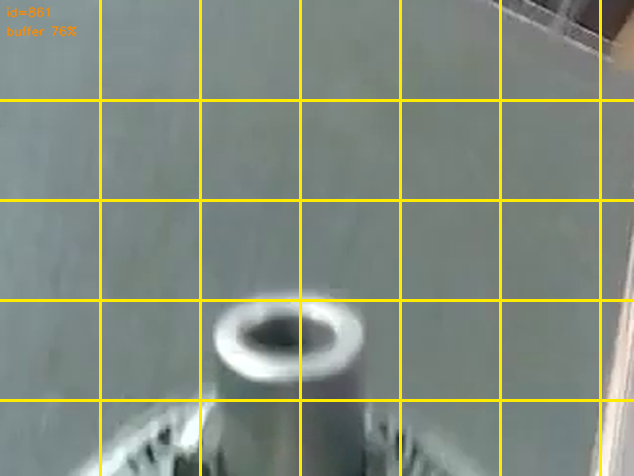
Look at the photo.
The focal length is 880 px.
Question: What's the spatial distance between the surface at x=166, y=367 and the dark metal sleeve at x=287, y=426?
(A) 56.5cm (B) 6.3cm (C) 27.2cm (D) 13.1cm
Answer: D

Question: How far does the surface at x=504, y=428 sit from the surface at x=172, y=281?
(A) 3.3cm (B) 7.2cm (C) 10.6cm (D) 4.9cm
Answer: C

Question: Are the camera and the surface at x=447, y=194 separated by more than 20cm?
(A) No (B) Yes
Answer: B

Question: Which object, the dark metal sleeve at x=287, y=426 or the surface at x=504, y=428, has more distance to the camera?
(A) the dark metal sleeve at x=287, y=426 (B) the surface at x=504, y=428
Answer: B

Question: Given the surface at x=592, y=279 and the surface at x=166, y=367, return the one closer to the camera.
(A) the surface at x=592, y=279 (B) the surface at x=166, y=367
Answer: B

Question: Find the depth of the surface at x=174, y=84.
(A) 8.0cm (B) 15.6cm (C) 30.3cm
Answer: C

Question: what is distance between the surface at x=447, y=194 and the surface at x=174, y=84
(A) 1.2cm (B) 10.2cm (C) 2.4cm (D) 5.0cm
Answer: B

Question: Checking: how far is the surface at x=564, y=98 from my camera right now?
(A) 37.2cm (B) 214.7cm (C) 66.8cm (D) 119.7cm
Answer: A

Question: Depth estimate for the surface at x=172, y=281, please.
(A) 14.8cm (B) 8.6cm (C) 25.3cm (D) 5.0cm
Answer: C

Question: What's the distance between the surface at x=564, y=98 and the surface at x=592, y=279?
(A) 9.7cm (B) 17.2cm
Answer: A

